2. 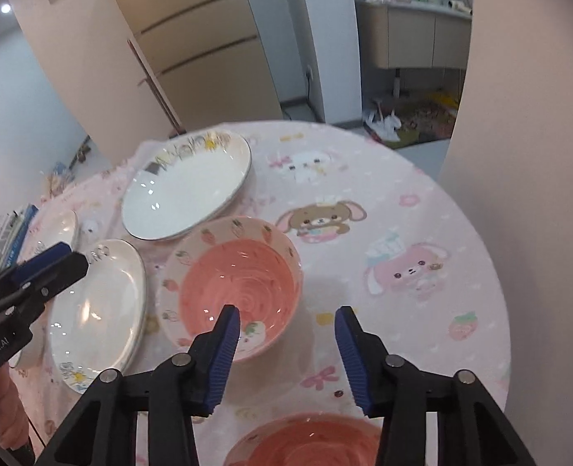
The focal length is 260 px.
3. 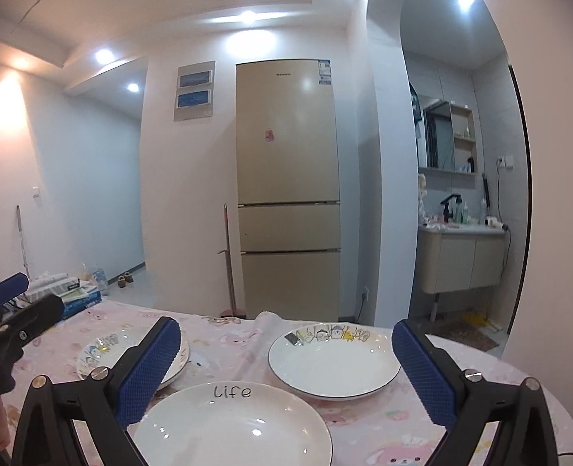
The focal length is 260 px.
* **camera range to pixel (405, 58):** 1.607 metres.
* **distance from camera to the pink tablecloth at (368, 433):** 0.212 metres.
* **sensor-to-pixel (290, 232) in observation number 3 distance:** 1.290 metres.
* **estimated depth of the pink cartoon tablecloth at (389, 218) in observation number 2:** 0.254 metres.
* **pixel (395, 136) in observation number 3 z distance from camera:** 1.283 metres.
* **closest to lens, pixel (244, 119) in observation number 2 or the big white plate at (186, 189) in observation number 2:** The big white plate at (186, 189) in observation number 2.
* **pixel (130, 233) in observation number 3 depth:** 3.256 metres.
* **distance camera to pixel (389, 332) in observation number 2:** 0.191 metres.
